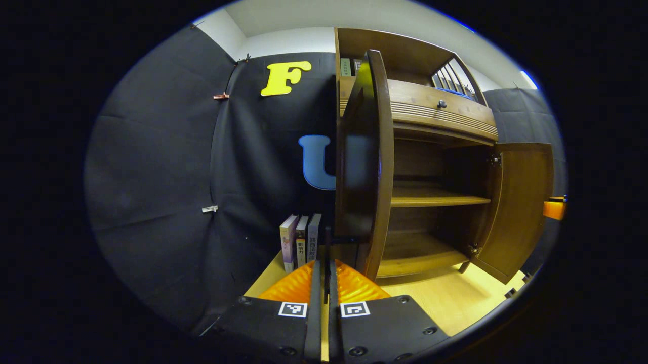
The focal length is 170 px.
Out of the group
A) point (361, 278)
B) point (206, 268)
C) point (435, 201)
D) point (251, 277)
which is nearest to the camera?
point (361, 278)

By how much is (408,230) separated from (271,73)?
4.274 feet

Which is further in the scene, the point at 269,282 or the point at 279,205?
the point at 279,205

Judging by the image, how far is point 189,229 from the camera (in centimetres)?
56.1

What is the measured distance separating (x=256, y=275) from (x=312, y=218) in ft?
2.423

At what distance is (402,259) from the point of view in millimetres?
516

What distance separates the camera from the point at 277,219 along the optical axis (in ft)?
2.807

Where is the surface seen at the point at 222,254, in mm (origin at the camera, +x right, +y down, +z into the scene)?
(-619, 485, 773)

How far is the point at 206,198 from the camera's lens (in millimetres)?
691

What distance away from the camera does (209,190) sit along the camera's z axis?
718 millimetres

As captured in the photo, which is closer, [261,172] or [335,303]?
[335,303]

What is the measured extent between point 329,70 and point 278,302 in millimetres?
1097

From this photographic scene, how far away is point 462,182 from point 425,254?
0.391 m

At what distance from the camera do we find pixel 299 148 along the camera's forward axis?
2.631ft

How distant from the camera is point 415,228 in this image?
73.1 cm

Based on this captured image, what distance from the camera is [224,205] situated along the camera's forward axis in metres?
0.789

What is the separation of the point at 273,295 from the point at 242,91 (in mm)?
1068

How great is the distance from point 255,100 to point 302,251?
0.909 meters

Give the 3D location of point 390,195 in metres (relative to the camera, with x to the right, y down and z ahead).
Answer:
(0.046, 0.009, 0.103)

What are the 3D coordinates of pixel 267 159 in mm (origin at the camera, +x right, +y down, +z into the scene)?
(-293, -151, 806)

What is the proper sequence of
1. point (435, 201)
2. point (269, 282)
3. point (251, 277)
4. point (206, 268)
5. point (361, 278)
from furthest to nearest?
1. point (251, 277)
2. point (206, 268)
3. point (269, 282)
4. point (435, 201)
5. point (361, 278)

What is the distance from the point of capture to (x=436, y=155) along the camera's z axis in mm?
671

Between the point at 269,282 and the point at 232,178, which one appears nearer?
the point at 269,282
